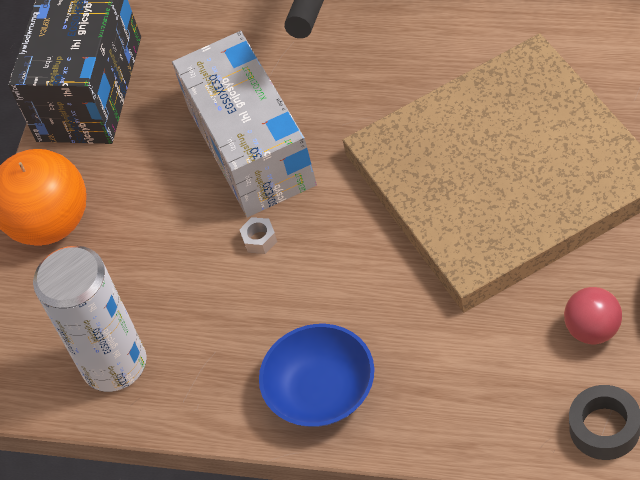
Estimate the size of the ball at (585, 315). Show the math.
Physical size: about 4.2 cm
Edges: (564, 315), (621, 315)
Size in the image = 621 - 564 = 57 px
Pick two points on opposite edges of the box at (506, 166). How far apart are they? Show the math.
Physical size: about 19.6 cm
Edges: (400, 227), (608, 109)
Size in the image = sqrt((608 - 400)^2 + (227 - 109)^2) = 239 px
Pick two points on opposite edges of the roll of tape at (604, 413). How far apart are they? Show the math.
Physical size: about 5.4 cm
Edges: (604, 385), (604, 459)
Size in the image = 459 - 385 = 74 px
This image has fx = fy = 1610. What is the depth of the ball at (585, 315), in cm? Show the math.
Depth = focal length * physical size / size in the image = 1610 * 4.2 / 57 = 118.6 cm
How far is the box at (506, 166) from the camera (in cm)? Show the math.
Depth = focal length * physical size / size in the image = 1610 * 19.6 / 239 = 132.0 cm
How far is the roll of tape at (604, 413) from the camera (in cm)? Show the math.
Depth = focal length * physical size / size in the image = 1610 * 5.4 / 74 = 117.5 cm
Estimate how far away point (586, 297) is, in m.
1.184
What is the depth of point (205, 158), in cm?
136.5
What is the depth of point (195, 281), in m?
1.296
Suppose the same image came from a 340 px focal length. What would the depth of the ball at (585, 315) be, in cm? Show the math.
Depth = focal length * physical size / size in the image = 340 * 4.2 / 57 = 25.1 cm
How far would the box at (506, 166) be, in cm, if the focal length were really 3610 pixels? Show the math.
Depth = focal length * physical size / size in the image = 3610 * 19.6 / 239 = 296.1 cm
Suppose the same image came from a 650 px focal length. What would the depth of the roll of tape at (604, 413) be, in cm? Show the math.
Depth = focal length * physical size / size in the image = 650 * 5.4 / 74 = 47.4 cm
